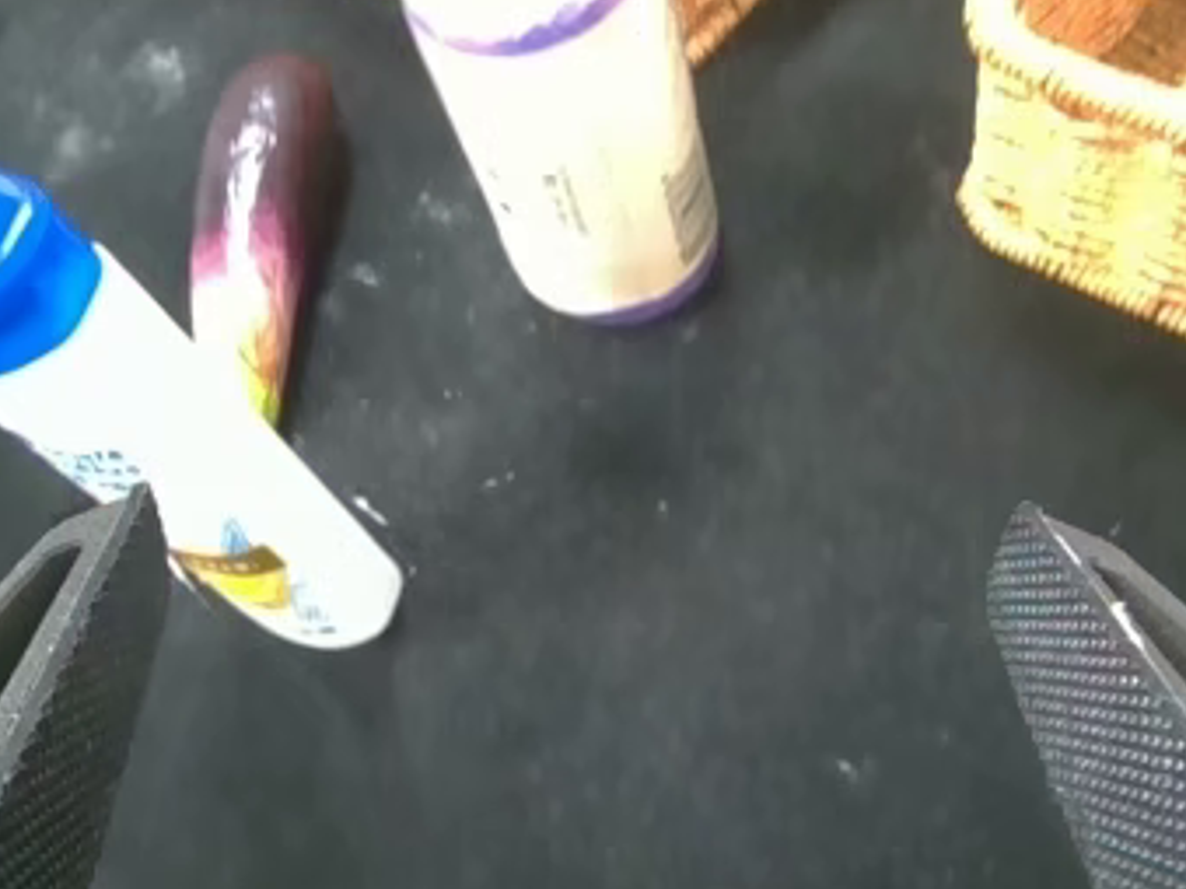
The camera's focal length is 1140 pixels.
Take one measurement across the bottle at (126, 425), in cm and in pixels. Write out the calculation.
Actual size ≈ 4.1 cm
Edges: (75, 482), (197, 348)
Apparent size = sqrt((197 - 75)^2 + (482 - 348)^2) = 181 px
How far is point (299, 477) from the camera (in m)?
0.289
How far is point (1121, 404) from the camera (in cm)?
28.9
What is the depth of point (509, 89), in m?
0.272
